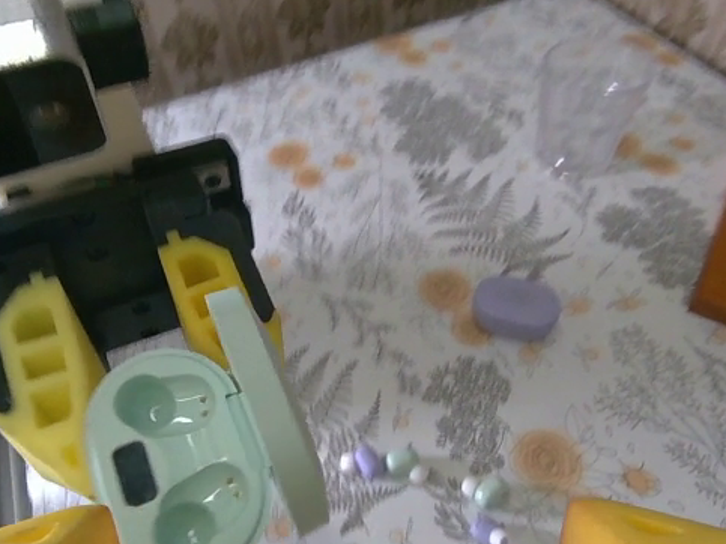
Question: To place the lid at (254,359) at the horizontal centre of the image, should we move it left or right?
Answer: right

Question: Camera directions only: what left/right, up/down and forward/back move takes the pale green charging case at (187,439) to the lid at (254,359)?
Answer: 2.1 cm to the right, 2.3 cm up and 2.8 cm back

